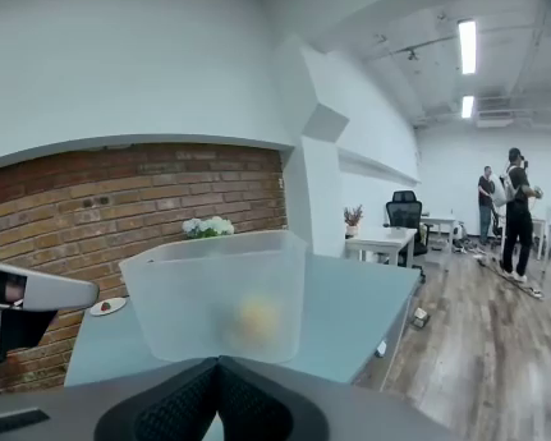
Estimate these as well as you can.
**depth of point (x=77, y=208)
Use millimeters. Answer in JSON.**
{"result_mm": 515}

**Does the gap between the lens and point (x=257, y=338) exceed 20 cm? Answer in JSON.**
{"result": true}

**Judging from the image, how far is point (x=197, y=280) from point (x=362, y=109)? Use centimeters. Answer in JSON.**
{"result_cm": 249.1}

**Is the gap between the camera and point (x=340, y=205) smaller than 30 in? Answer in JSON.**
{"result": false}

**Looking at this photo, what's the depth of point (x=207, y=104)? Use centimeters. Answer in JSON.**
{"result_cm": 81.8}

